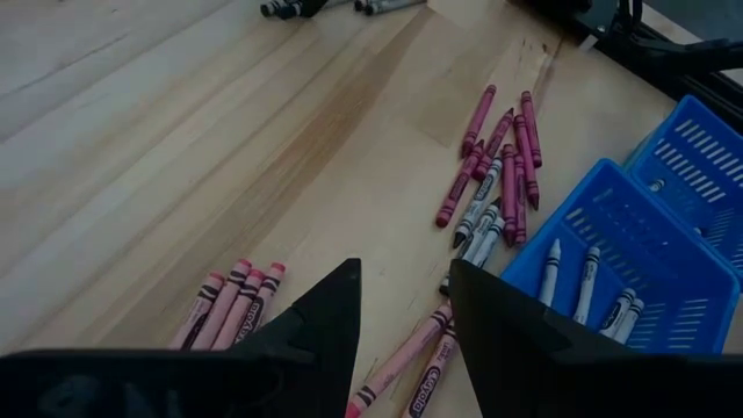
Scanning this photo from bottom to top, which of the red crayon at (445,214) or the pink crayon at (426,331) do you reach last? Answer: the red crayon
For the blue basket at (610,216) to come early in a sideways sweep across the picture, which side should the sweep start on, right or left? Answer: right
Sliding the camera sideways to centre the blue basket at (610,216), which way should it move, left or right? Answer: right
